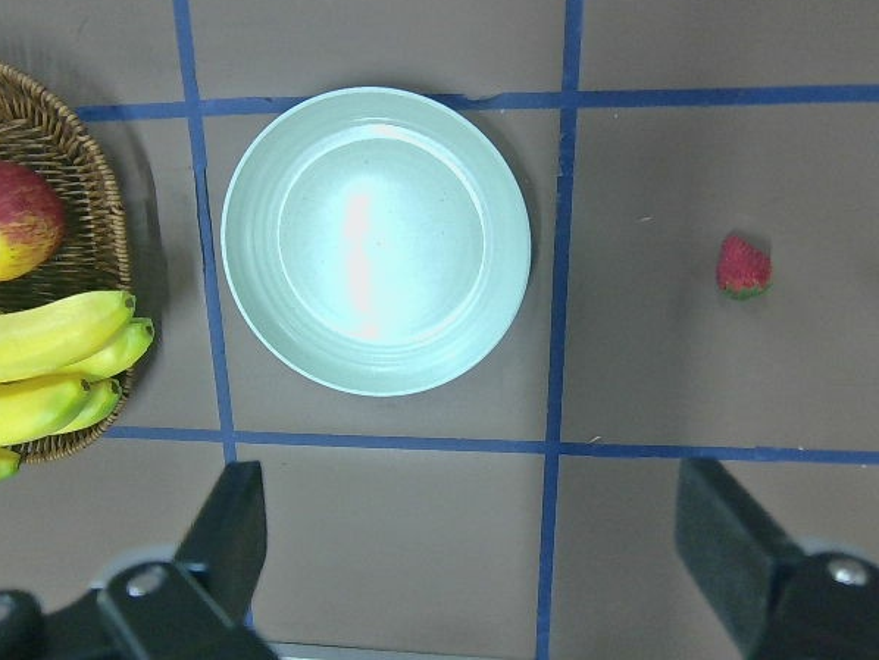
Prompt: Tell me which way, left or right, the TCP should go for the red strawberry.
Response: right

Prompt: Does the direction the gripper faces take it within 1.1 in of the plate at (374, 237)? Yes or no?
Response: No

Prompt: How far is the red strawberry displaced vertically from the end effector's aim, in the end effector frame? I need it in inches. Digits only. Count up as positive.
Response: +0.3

